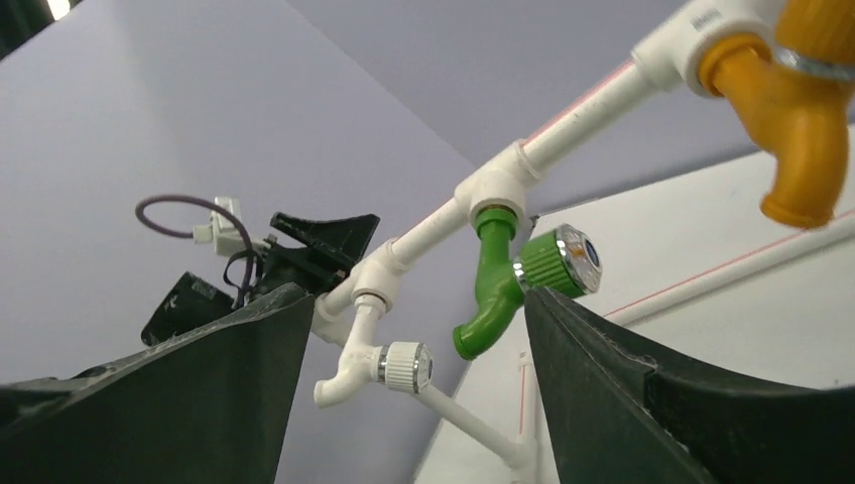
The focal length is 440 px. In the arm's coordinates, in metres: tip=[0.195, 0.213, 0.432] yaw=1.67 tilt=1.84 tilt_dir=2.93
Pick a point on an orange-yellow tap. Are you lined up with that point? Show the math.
Orange-yellow tap: pixel (787, 90)
Where the gripper would land, going straight down: below the picture
Offset right in the picture ≈ 0.139 m
Offset up in the picture ≈ 0.044 m
Picture right, in the arm's axes = (cos(yaw), sin(yaw)) = (cos(1.67), sin(1.67)) = (-0.099, 0.995)
Picture up, in the arm's axes = (-sin(yaw), cos(yaw)) = (-0.995, -0.099)
Move = offset right × picture right + offset up × picture up = 0.139 × (-0.099, 0.995) + 0.044 × (-0.995, -0.099) = (-0.058, 0.134) m
New position = tip + move = (0.195, 0.213) + (-0.058, 0.134) = (0.137, 0.347) m
Length of the move = √((-0.058)² + 0.134²) = 0.146 m
Lined up (within 0.02 m)? 0.146 ≥ 0.02, so no
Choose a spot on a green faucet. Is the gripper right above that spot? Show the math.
Green faucet: pixel (557, 262)
Where the gripper would land, going straight down: below the picture
Offset right in the picture ≈ 0.030 m
Offset up in the picture ≈ 0.056 m
Picture right, in the arm's axes = (cos(yaw), sin(yaw)) = (cos(1.67), sin(1.67)) = (-0.099, 0.995)
Picture up, in the arm's axes = (-sin(yaw), cos(yaw)) = (-0.995, -0.099)
Move = offset right × picture right + offset up × picture up = 0.030 × (-0.099, 0.995) + 0.056 × (-0.995, -0.099) = (-0.059, 0.024) m
New position = tip + move = (0.195, 0.213) + (-0.059, 0.024) = (0.136, 0.237) m
Length of the move = √((-0.059)² + 0.024²) = 0.064 m
Lined up (within 0.02 m)? 0.064 ≥ 0.02, so no
